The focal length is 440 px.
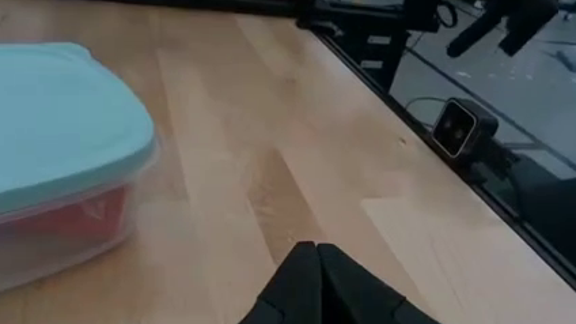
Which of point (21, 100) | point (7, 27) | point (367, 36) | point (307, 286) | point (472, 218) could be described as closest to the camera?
point (307, 286)

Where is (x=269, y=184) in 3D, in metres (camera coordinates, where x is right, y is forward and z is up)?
(-0.015, 0.347, -0.018)

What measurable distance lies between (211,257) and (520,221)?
0.844 feet

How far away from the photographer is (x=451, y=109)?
1.394ft

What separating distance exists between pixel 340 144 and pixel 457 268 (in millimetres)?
163

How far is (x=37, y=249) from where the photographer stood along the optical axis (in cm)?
23.1

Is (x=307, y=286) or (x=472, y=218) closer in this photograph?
(x=307, y=286)

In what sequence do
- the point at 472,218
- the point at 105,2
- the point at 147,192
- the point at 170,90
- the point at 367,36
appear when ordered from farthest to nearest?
the point at 367,36, the point at 105,2, the point at 170,90, the point at 472,218, the point at 147,192

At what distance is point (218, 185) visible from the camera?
0.333 meters

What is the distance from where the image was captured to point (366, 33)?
0.811 metres

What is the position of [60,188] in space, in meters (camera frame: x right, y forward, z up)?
(-0.105, 0.199, -0.012)

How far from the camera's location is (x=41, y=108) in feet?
0.786

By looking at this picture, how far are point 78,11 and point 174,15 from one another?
5.14 inches

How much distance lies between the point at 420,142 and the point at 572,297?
200 mm

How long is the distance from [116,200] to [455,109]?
0.319 metres

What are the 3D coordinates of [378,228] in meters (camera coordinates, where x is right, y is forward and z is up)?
(0.067, 0.325, -0.049)

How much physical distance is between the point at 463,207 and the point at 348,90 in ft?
0.721

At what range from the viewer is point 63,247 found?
238 mm

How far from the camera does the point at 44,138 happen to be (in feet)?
0.718

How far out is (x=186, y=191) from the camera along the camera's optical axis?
0.320m

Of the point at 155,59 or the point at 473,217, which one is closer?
the point at 473,217

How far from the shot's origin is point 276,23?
27.81 inches

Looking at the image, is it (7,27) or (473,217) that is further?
(7,27)
